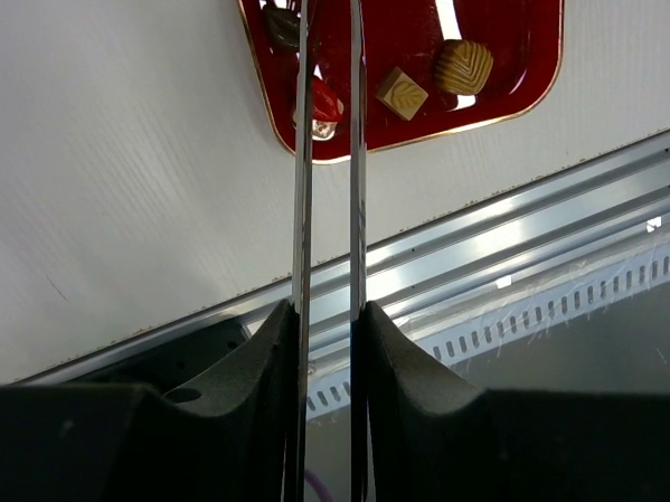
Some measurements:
the spot at pixel (40, 91) range from camera - 23.1 centimeters
the spot at pixel (138, 19) or the spot at pixel (511, 72) farther away - the spot at pixel (511, 72)
depth to the spot at pixel (100, 218) - 26.5 centimeters
measured depth of the spot at pixel (513, 76) - 26.1 centimeters
the spot at pixel (458, 152) camera depth - 28.0 centimeters
measured distance the spot at pixel (574, 231) to the spot at pixel (511, 72) - 13.0 centimeters
